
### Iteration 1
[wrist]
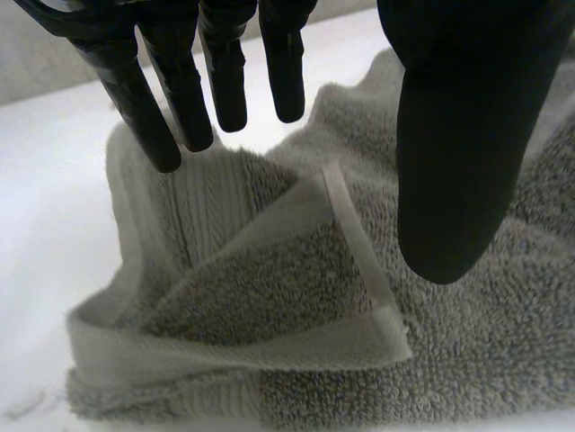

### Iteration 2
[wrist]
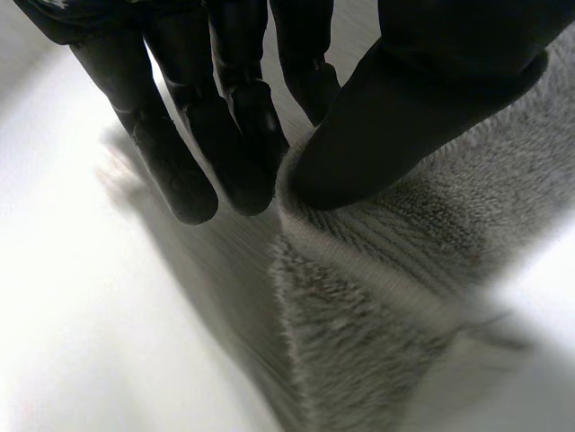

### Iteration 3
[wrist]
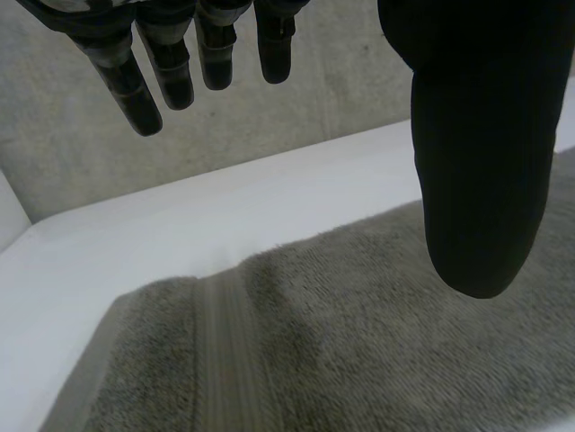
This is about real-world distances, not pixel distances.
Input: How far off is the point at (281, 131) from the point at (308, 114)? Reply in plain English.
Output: The 3D distance between the point at (308, 114) and the point at (281, 131) comes to 0.062m.
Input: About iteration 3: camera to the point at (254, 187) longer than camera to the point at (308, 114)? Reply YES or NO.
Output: NO
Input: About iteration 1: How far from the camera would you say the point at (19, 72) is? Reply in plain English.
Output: The image puts the point at (19, 72) at a depth of 0.554m.
